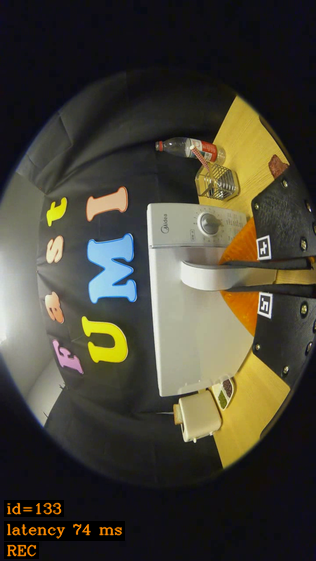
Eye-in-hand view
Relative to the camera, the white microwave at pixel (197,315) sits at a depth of 16.3 centimetres.
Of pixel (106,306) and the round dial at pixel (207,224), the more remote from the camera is pixel (106,306).
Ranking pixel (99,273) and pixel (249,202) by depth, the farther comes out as pixel (99,273).
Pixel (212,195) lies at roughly 30.2 centimetres from the camera.
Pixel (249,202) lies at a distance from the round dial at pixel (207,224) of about 15.2 centimetres.
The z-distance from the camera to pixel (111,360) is 68.4 centimetres.
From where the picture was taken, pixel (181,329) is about 16.7 centimetres away.
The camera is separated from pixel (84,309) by 67.4 centimetres.
